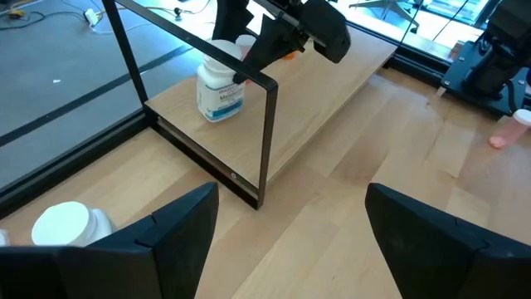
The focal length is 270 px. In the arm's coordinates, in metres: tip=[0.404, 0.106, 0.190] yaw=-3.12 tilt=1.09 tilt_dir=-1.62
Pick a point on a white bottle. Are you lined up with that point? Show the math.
White bottle: pixel (220, 94)
Where the gripper would land if lowered straight down: below the picture
Error right in the picture ≈ -0.053 m
Error up in the picture ≈ 0.194 m
Picture right, in the arm's axes = (cos(yaw), sin(yaw)) = (cos(-3.12), sin(-3.12)) = (-1.000, -0.022)
Picture up, in the arm's axes = (-sin(yaw), cos(yaw)) = (0.022, -1.000)
Move = error right × picture right + error up × picture up = -0.053 × (-1.000, -0.022) + 0.194 × (0.022, -1.000) = (0.057, -0.193) m
New position = tip + move = (0.404, 0.106) + (0.057, -0.193) = (0.461, -0.087) m
Distance to move = √(0.057² + (-0.193)²) = 0.201 m
Lined up (within 0.02 m)? 0.201 ≥ 0.02, so no
